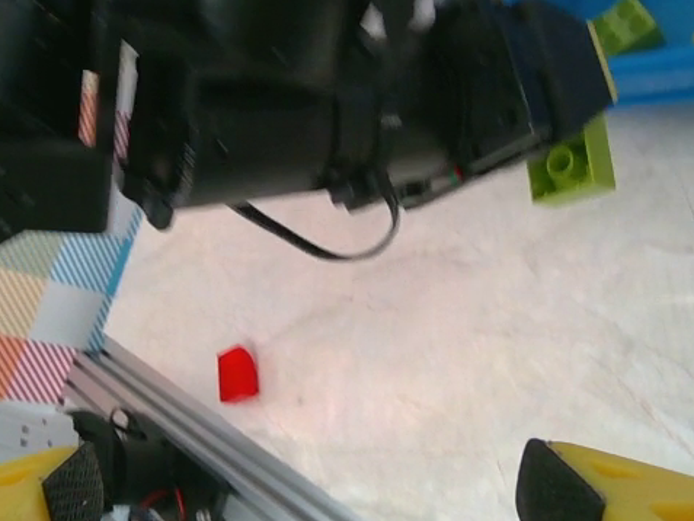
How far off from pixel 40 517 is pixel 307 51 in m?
0.112

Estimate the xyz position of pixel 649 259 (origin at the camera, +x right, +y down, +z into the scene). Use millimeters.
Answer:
(175, 0, 347)

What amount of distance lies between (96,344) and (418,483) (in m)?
0.603

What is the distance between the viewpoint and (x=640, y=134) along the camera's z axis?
1.213 feet

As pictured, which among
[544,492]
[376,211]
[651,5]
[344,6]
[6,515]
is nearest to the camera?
[6,515]

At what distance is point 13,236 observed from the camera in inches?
6.13

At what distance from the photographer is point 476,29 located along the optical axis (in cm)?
20.1

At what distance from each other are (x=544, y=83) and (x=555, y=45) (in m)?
0.017

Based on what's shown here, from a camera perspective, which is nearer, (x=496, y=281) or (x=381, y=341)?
(x=496, y=281)

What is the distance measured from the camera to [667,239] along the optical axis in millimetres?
343

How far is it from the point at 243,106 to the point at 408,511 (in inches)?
13.03

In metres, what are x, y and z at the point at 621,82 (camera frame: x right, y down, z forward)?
(0.156, -0.101, 0.337)

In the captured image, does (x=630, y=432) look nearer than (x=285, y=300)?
Yes

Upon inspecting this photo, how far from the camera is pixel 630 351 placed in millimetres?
339

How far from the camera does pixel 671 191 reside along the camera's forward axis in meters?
0.349

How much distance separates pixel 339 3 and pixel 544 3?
0.376 ft

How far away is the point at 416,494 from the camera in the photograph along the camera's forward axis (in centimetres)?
39.9

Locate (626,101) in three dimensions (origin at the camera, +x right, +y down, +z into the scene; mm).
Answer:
(165, -95, 352)

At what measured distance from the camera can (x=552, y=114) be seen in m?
0.202

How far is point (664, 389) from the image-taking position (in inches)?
12.74

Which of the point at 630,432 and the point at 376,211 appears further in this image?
the point at 376,211

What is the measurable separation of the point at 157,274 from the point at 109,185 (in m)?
0.590

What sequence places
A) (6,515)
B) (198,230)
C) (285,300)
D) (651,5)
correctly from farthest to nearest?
(198,230) > (285,300) > (651,5) > (6,515)
